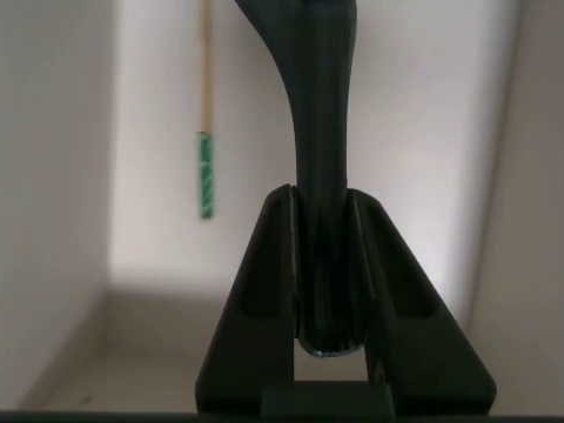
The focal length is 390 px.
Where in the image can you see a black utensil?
[319, 82]

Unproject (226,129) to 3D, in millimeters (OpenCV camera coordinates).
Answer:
(-47, -70, 329)

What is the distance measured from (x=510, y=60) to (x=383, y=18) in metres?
0.102

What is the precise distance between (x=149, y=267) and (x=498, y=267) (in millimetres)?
292

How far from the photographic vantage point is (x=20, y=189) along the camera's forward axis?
239mm

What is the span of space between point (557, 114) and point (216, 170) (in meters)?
0.250

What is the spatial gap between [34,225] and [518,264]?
323 millimetres

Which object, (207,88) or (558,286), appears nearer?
(558,286)

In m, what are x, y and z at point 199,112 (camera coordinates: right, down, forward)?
(-0.070, -0.084, 0.328)

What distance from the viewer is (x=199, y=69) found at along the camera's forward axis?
1.049 ft

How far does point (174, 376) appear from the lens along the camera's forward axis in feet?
1.107

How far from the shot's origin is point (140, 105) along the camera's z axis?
327 millimetres

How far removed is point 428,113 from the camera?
31.0cm

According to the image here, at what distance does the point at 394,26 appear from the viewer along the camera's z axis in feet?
0.973

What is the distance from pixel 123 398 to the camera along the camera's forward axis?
302mm

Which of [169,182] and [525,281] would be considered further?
[169,182]

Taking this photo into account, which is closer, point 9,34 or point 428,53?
point 9,34

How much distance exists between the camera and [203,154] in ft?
1.088
